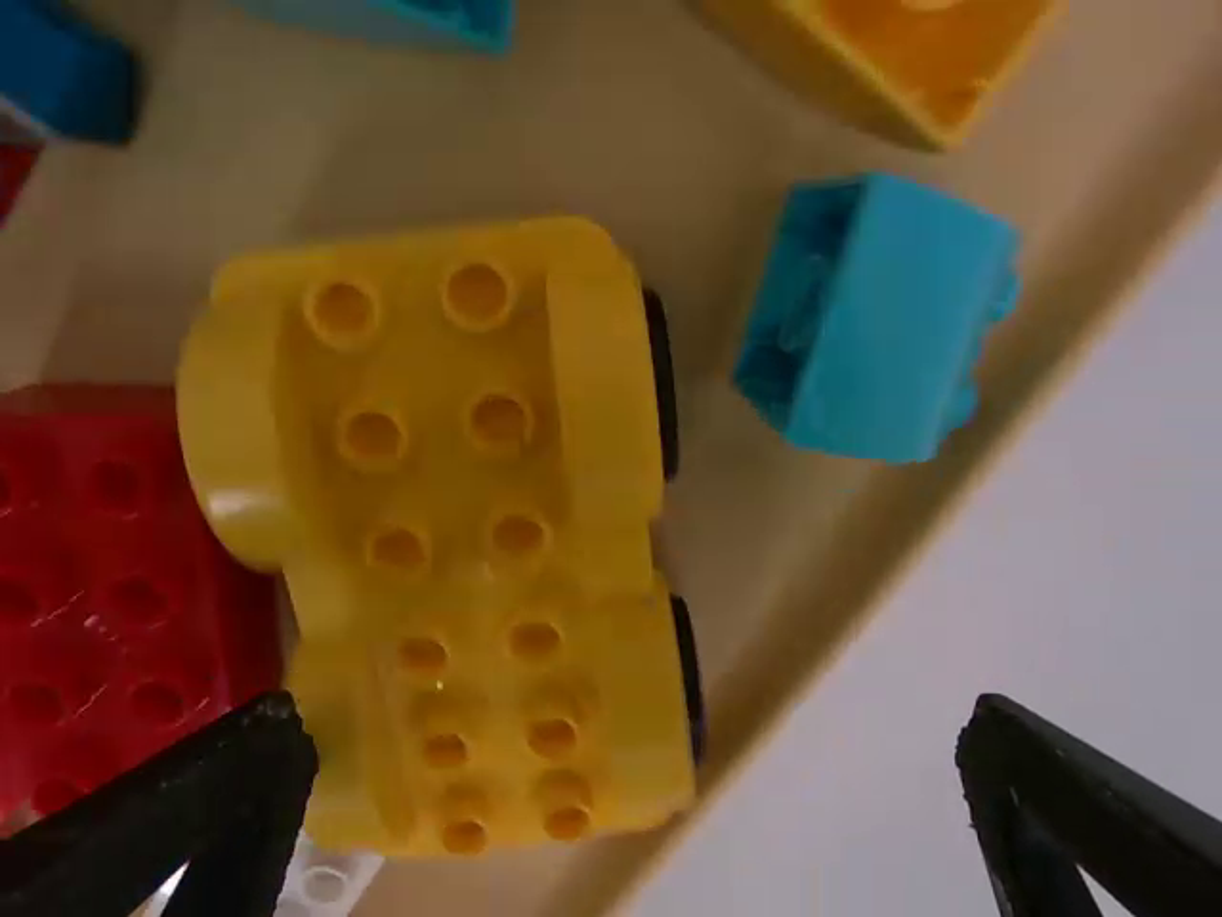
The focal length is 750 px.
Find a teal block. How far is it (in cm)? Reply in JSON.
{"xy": [888, 316], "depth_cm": 8.7}
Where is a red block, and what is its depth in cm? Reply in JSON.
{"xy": [115, 574], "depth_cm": 10.2}
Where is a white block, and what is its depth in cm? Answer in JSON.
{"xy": [329, 883], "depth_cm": 13.7}
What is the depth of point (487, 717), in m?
0.10
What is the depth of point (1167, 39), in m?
0.11
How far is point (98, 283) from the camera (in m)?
0.11
